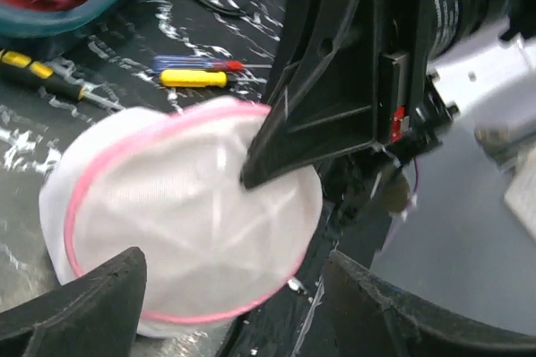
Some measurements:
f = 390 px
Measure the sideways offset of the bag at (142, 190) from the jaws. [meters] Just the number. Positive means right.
-0.047
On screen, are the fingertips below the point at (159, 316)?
no
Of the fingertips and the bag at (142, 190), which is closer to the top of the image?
the bag at (142, 190)
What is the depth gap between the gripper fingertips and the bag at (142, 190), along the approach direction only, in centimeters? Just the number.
5.0
